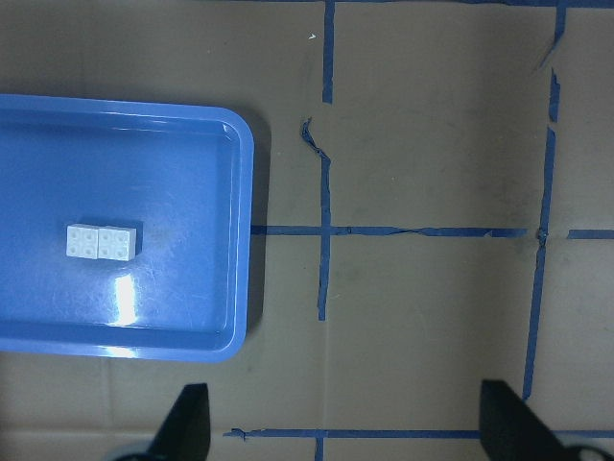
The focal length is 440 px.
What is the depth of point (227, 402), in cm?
51.1
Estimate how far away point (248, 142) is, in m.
0.438
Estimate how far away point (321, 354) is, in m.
0.504
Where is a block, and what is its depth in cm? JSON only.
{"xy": [82, 235], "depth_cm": 46.1}
